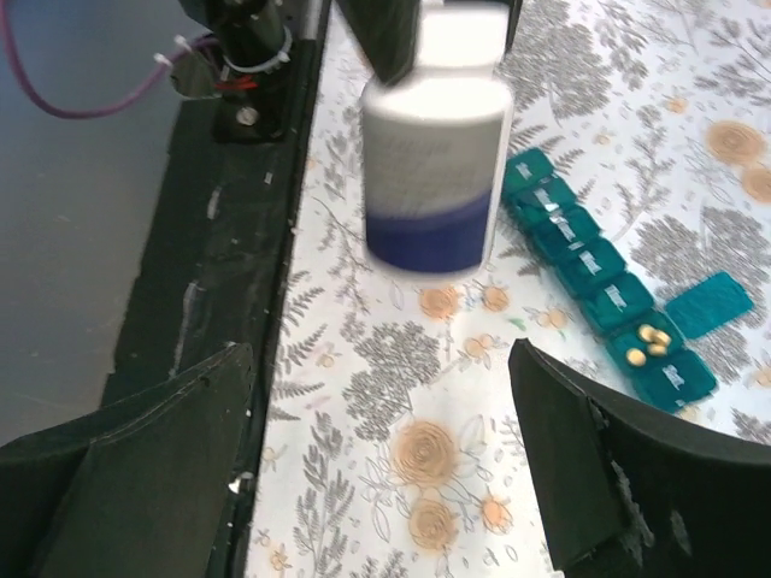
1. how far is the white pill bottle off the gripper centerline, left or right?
Approximately 1.6 cm to the right.
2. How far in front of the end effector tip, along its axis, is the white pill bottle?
I'd say 4.3 cm.
